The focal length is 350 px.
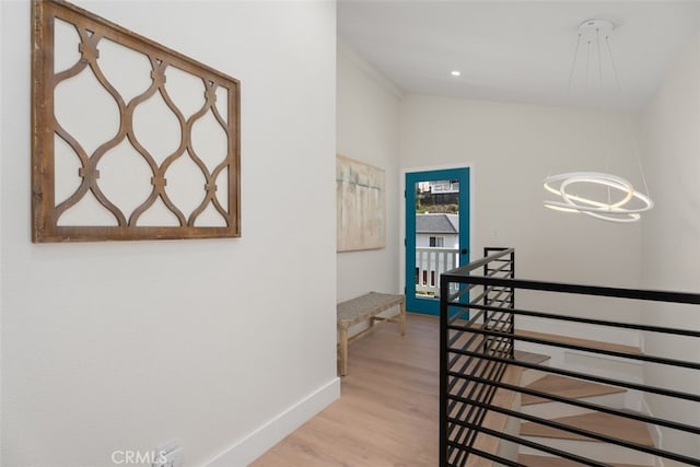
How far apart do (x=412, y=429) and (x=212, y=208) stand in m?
1.77

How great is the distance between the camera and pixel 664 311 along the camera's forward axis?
274cm

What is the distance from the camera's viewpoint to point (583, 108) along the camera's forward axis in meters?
3.88

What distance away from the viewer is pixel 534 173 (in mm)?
4277

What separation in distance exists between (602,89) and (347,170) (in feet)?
8.18

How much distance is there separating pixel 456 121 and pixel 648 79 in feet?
7.18

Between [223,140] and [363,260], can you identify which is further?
[363,260]

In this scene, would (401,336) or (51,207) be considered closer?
(51,207)

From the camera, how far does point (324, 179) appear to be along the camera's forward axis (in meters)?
2.51

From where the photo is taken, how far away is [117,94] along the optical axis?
4.27 ft

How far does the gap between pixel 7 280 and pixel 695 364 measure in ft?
6.83

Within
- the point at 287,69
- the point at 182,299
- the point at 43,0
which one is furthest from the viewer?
the point at 287,69

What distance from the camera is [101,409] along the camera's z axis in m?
1.28

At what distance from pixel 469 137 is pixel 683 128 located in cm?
253

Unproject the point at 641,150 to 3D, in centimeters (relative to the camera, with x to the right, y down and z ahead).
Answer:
(301, -86, 361)

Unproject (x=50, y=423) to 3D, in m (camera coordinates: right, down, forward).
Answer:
(-0.99, 0.63, 1.15)

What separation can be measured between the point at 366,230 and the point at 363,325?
114 cm

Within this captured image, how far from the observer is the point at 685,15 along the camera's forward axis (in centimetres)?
193

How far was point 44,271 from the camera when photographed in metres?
1.13

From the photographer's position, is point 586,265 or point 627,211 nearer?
point 627,211

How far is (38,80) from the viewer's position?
110 centimetres

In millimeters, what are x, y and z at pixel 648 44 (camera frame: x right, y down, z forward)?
(1925, -1222, 2256)

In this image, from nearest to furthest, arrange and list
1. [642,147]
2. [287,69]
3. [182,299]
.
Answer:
[182,299]
[287,69]
[642,147]
